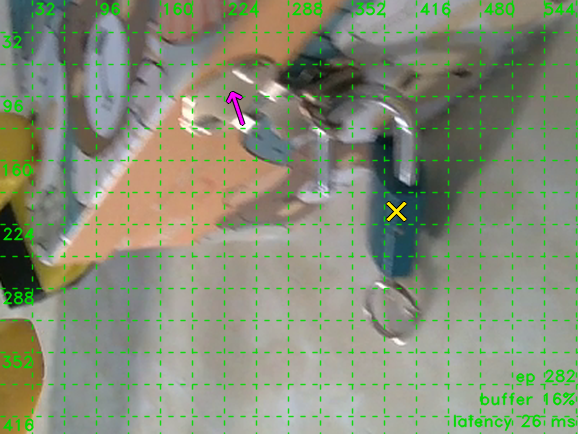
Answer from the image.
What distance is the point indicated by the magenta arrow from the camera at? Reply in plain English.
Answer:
The point indicated by the magenta arrow lies at roughly 95 mm from the camera.
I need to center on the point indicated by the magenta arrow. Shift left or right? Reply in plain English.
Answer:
To line up with the point indicated by the magenta arrow, the gripper must shift left.
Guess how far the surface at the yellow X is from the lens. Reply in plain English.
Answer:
The distance between the lens and the surface at the yellow X is 120 mm.
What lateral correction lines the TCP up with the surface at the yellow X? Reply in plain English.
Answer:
For the fingers to line up with the surface at the yellow X, the hand should shift 17 mm to the right.
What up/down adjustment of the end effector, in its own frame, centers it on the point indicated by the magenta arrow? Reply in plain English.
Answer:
On the wrist cam picture, the point indicated by the magenta arrow is away from where the fingers aim, vertically, by 38 mm up.
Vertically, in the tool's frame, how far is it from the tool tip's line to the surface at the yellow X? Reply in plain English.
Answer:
In the wrist camera image, the vertical offset of the surface at the yellow X from the gripper's pointing line is 5 mm up.
